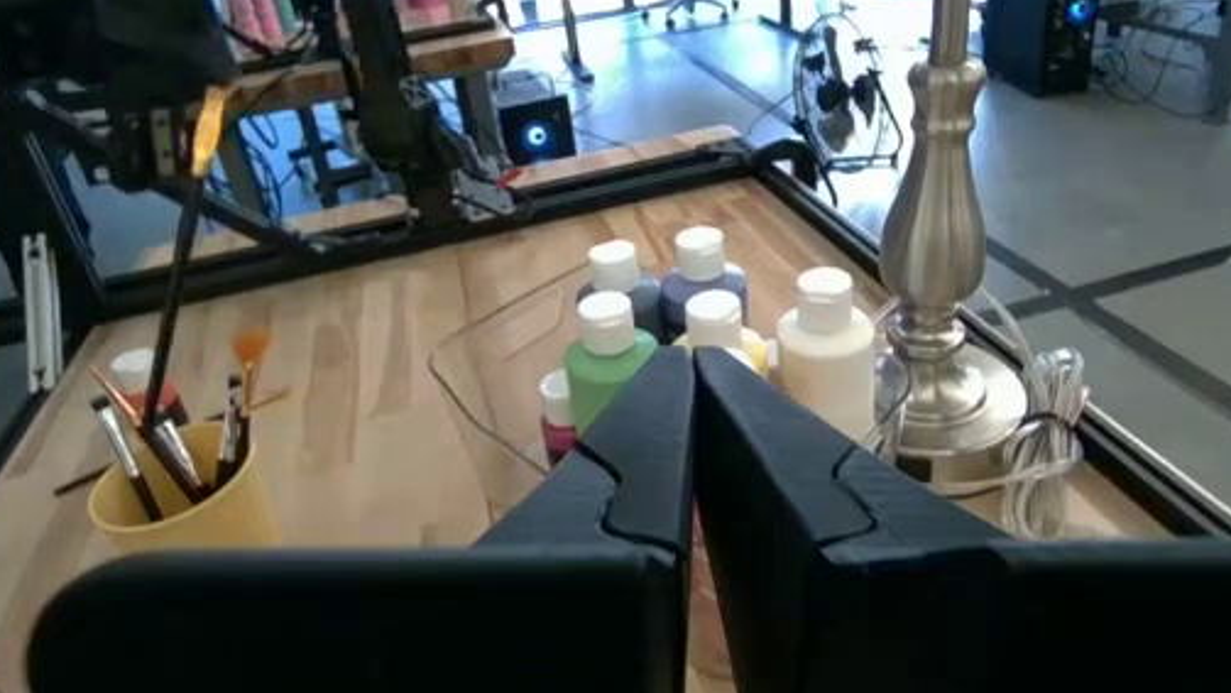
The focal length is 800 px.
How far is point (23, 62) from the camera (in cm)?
40.6
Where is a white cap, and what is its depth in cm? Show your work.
Location: (603, 307)
Opposite edges: (606, 292), (606, 353)
Size in pixels = 353 - 292 = 61 px
Physical size ≈ 3.1 cm
Depth = focal length × physical size / size in pixels = 800 × 3.1 / 61 = 40.7 cm
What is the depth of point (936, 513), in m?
0.063
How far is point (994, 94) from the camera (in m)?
3.443
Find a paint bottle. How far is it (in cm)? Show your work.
Location: (701, 273)
Opposite edges: (661, 286), (744, 277)
Size in pixels = √((744 - 661)² + (286 - 277)²) = 83 px
Physical size ≈ 4.7 cm
Depth = focal length × physical size / size in pixels = 800 × 4.7 / 83 = 45.3 cm
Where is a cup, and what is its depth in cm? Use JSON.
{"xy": [228, 522], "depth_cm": 40.9}
